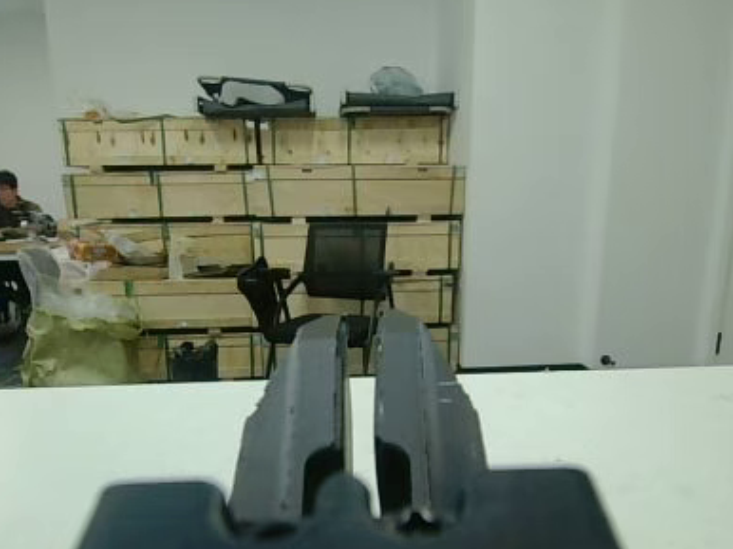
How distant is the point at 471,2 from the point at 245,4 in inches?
51.53

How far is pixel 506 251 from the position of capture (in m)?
2.93

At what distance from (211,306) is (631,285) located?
2201 mm

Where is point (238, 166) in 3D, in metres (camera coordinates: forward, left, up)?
(3.163, 0.699, 0.582)

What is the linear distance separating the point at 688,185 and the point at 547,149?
0.68 metres

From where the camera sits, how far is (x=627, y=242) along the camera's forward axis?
282.0 centimetres

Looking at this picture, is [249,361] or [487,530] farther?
[249,361]

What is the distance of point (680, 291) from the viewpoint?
283.6 centimetres

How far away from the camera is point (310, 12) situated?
3.37 meters

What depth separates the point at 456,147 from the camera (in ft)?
10.19

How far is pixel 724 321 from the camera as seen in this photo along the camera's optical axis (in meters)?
2.76

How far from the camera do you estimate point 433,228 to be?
308.1 centimetres

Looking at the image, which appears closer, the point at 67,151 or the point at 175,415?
the point at 175,415

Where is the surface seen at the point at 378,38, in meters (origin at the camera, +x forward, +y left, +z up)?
(3.383, -0.068, 1.314)

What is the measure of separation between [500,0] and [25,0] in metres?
4.05

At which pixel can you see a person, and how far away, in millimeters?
(4, 190), 3949 millimeters

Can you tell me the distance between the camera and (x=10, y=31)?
4907 mm

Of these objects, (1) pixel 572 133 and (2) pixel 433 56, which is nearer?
(1) pixel 572 133
